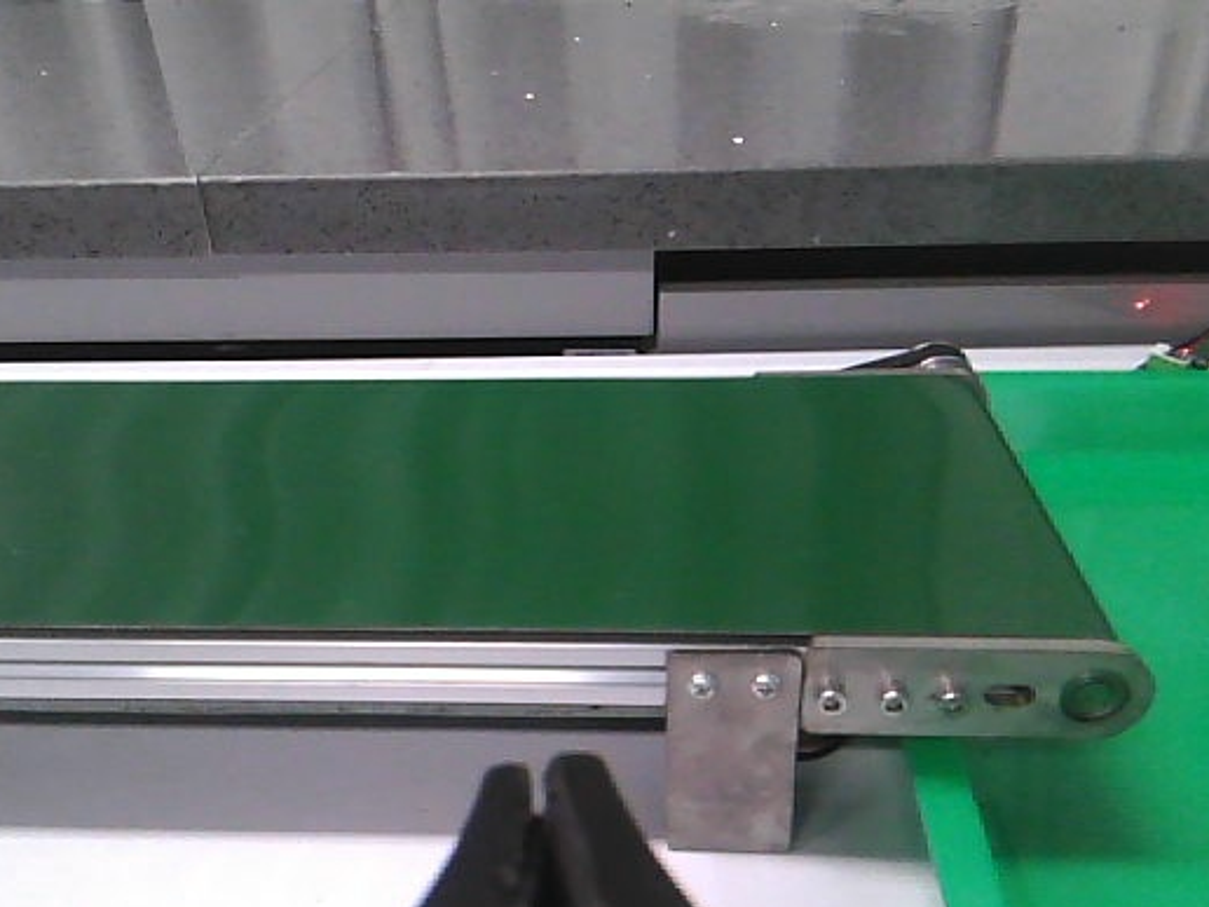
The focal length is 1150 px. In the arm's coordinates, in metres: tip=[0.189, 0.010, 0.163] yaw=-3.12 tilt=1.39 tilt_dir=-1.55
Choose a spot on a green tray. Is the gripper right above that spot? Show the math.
Green tray: pixel (1116, 873)
Where the gripper would land: below the picture
Offset right in the picture ≈ 0.143 m
Offset up in the picture ≈ 0.130 m
Picture right, in the arm's axes = (cos(yaw), sin(yaw)) = (cos(-3.12), sin(-3.12)) = (-1.000, -0.022)
Picture up, in the arm's axes = (-sin(yaw), cos(yaw)) = (0.022, -1.000)
Move = offset right · picture right + offset up · picture up = 0.143 · (-1.000, -0.022) + 0.130 · (0.022, -1.000) = (-0.140, -0.133) m
Goal = tip + move = (0.189, 0.010) + (-0.140, -0.133) = (0.049, -0.123) m
Distance to move = √((-0.140)² + (-0.133)²) = 0.193 m
Lined up (within 0.02 m)? 0.193 ≥ 0.02, so no
